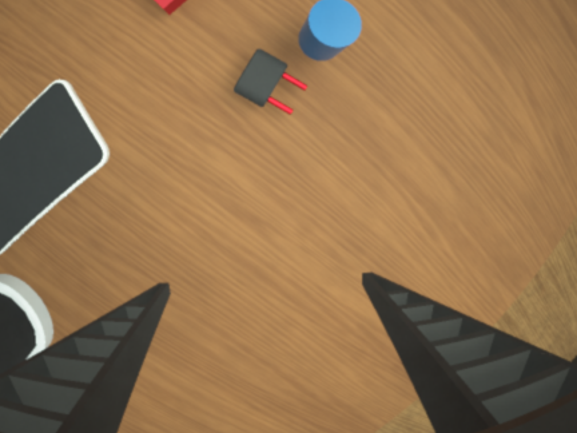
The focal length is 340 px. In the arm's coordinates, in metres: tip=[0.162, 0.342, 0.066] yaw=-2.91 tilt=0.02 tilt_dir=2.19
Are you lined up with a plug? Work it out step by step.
Plug: pixel (265, 80)
Spot straight below the gripper: (260, 200)
Offset right in the image ≈ 0.007 m
Offset up in the image ≈ 0.082 m
Image right, in the arm's axes = (cos(yaw), sin(yaw)) = (cos(-2.91), sin(-2.91)) = (-0.973, -0.230)
Image up, in the arm's axes = (-sin(yaw), cos(yaw)) = (0.230, -0.973)
Move = offset right × image right + offset up × image up = 0.007 × (-0.973, -0.230) + 0.082 × (0.230, -0.973) = (0.012, -0.081) m
Goal = tip + move = (0.162, 0.342) + (0.012, -0.081) = (0.174, 0.261) m
Length of the move = √(0.012² + (-0.081)²) = 0.082 m
Lined up (within 0.02 m)? 0.082 ≥ 0.02, so no
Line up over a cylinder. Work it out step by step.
Cylinder: pixel (329, 28)
Spot straight below the gripper: (260, 200)
Offset right in the image ≈ 0.044 m
Offset up in the image ≈ 0.109 m
Image right, in the arm's axes = (cos(yaw), sin(yaw)) = (cos(-2.91), sin(-2.91)) = (-0.973, -0.230)
Image up, in the arm's axes = (-sin(yaw), cos(yaw)) = (0.230, -0.973)
Move = offset right × image right + offset up × image up = 0.044 × (-0.973, -0.230) + 0.109 × (0.230, -0.973) = (-0.018, -0.116) m
Goal = tip + move = (0.162, 0.342) + (-0.018, -0.116) = (0.144, 0.226) m
Length of the move = √((-0.018)² + (-0.116)²) = 0.117 m
Lined up before moving (within 0.02 m)? 0.117 ≥ 0.02, so no
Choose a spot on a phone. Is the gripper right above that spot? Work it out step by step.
Phone: pixel (32, 166)
Spot straight below the gripper: (260, 200)
Offset right in the image ≈ -0.176 m
Offset up in the image ≈ 0.041 m
Image right, in the arm's axes = (cos(yaw), sin(yaw)) = (cos(-2.91), sin(-2.91)) = (-0.973, -0.230)
Image up, in the arm's axes = (-sin(yaw), cos(yaw)) = (0.230, -0.973)
Move = offset right × image right + offset up × image up = -0.176 × (-0.973, -0.230) + 0.041 × (0.230, -0.973) = (0.181, 0.001) m
Goal = tip + move = (0.162, 0.342) + (0.181, 0.001) = (0.343, 0.343) m
Length of the move = √(0.181² + 0.001²) = 0.181 m
Lined up (within 0.02 m)? 0.181 ≥ 0.02, so no
